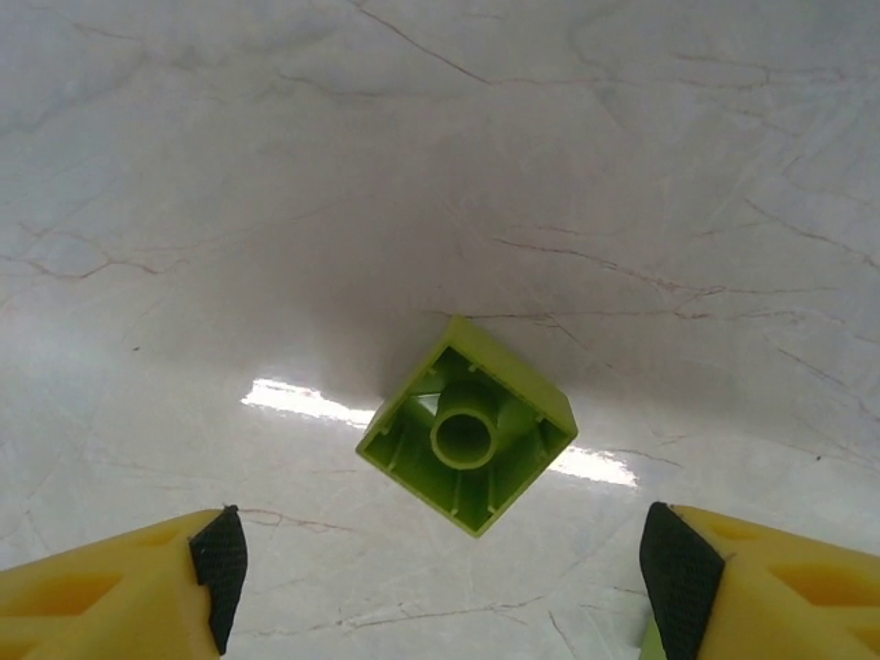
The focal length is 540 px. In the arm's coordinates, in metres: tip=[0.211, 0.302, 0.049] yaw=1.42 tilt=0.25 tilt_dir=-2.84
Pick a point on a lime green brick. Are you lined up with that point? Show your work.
Lime green brick: pixel (468, 443)
Going straight down, the gripper lands at: (451, 480)
Offset right in the image ≈ 0.003 m
Offset up in the image ≈ 0.007 m
Image right, in the arm's axes = (cos(yaw), sin(yaw)) = (cos(1.42), sin(1.42)) = (0.150, 0.989)
Image up, in the arm's axes = (-sin(yaw), cos(yaw)) = (-0.989, 0.150)
Move = offset right × image right + offset up × image up = 0.003 × (0.150, 0.989) + 0.007 × (-0.989, 0.150) = (-0.006, 0.004) m
New position = tip + move = (0.211, 0.302) + (-0.006, 0.004) = (0.205, 0.306) m
Length of the move = √((-0.006)² + 0.004²) = 0.007 m
Lined up (within 0.02 m)? 0.007 < 0.02, so yes
